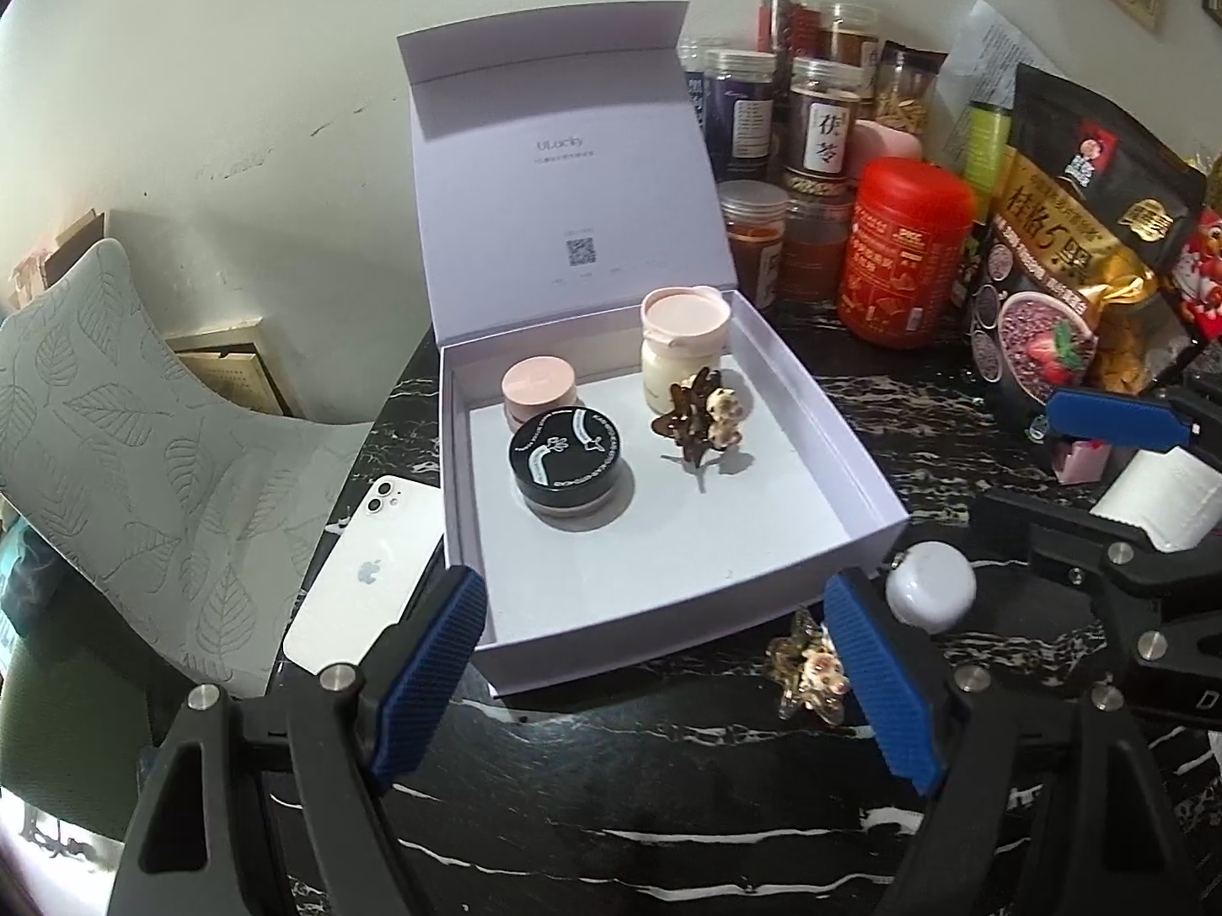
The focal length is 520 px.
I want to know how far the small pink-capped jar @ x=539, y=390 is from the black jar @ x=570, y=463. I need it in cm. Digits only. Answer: 6.7
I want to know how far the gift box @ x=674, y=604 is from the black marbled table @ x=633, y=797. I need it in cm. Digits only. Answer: 10.1
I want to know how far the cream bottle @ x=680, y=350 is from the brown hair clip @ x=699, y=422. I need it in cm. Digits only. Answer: 4.7
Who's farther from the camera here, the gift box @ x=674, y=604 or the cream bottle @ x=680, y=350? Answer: cream bottle
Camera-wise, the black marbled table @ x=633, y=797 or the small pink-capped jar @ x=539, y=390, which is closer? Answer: black marbled table
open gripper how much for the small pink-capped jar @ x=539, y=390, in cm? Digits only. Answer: 5.3
